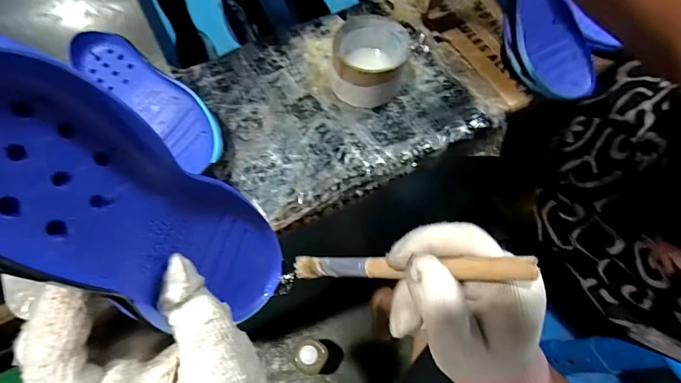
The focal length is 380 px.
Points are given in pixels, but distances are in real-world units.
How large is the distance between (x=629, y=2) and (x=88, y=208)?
1.022 ft

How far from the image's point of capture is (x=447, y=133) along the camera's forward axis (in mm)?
414

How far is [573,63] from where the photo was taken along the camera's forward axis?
1.449ft

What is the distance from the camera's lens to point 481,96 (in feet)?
1.449

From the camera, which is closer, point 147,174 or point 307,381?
point 147,174

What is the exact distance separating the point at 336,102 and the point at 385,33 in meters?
0.086

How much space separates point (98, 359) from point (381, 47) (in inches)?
14.65

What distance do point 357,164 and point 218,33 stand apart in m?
0.312

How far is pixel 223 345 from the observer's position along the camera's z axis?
0.179 metres

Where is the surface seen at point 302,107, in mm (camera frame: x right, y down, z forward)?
(-44, -93, 426)

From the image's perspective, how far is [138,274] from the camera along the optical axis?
0.542 feet

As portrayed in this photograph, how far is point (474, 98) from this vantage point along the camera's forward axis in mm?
436

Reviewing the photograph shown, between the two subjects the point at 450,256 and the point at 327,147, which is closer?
the point at 450,256

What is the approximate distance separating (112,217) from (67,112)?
44mm

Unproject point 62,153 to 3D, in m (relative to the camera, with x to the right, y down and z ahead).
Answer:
(-0.101, -0.014, 0.130)

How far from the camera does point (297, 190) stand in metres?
0.378

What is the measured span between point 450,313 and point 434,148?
0.250 meters

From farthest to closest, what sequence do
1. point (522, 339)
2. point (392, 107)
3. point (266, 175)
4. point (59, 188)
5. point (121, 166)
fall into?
point (392, 107) > point (266, 175) > point (522, 339) > point (121, 166) > point (59, 188)

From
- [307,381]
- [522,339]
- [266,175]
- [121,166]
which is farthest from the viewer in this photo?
[307,381]

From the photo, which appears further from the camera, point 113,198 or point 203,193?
point 203,193

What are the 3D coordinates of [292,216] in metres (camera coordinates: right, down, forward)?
(-0.048, 0.025, 0.373)

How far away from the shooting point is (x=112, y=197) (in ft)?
0.487

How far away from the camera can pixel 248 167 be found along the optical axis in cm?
39.3
